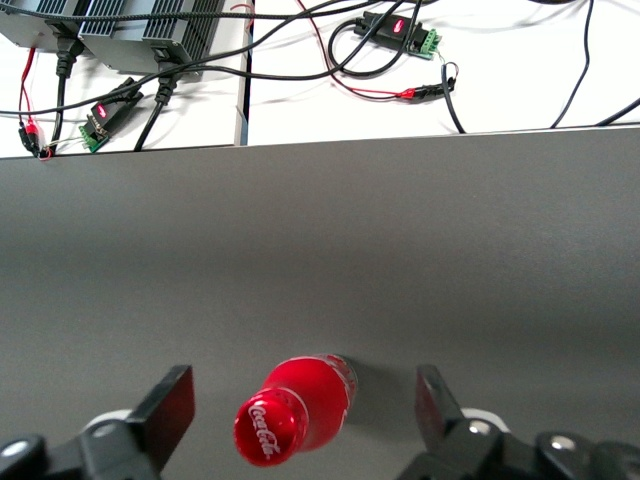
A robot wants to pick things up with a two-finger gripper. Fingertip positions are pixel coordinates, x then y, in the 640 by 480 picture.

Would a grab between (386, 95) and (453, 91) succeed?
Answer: Yes

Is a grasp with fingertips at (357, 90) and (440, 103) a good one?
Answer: No

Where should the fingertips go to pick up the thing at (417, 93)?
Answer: [[404, 110], [455, 99]]

